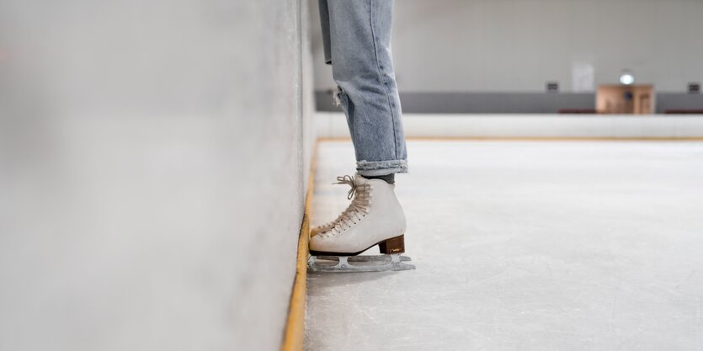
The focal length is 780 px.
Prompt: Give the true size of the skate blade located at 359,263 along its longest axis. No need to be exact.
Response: 0.3 meters

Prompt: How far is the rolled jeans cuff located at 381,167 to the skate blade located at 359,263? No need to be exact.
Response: 0.3 meters

